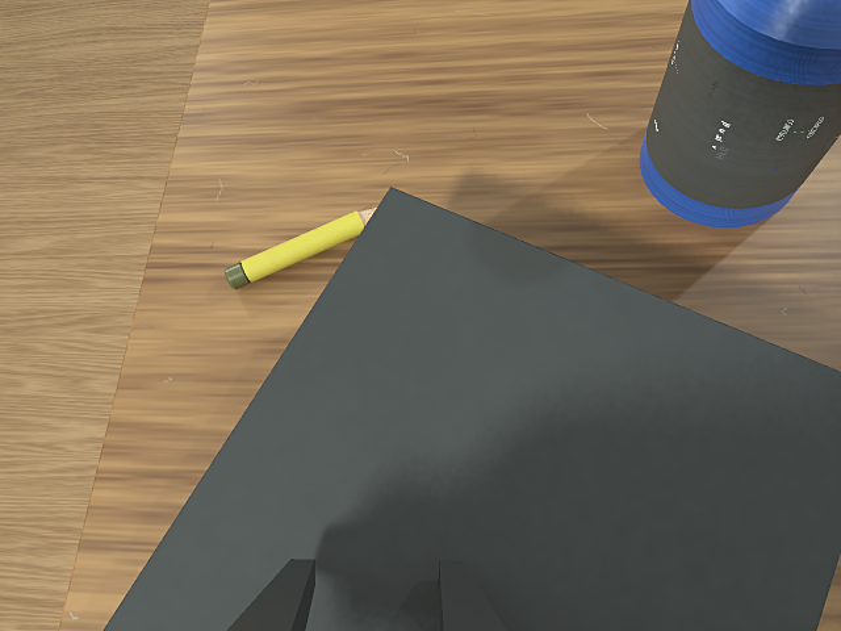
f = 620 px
[request] Fingertips: closer than 3.4in to the pen at column 297, row 249? Return a boolean.
[reply] false
[request] Tell me the up/down offset of the bottle at column 744, row 108 relative to the end effector's line of sight in the wrist image. Answer in inches. No need to be exact. Digits only. Use signs: + is up.
[reply] 5
[request] What is the current distance between the fingertips and the box at column 513, row 455? Answer in inches. No need to be exact. Digits only.
[reply] 2
[request] Left/right offset of the bottle at column 744, row 108 with respect to the end effector? Answer in inches. No need to be exact. Digits only. Count right as positive.
[reply] 5
[request] I wonder which is closer to the gripper fingertips, the spot at pixel column 714, row 464 or the spot at pixel column 394, row 437.
[reply] spot at pixel column 394, row 437
